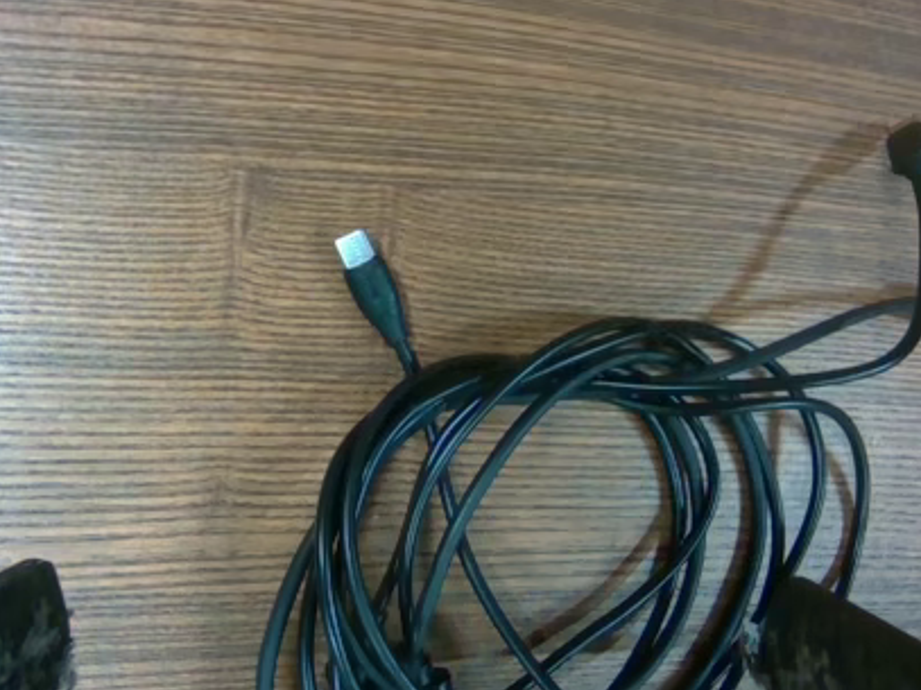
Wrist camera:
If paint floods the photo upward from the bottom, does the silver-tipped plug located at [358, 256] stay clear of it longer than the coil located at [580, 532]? Yes
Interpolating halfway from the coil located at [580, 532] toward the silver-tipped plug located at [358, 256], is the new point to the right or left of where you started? Left
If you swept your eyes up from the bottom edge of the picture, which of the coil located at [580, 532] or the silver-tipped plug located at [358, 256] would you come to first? The coil
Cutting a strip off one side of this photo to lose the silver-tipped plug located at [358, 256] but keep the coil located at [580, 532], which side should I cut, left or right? Left
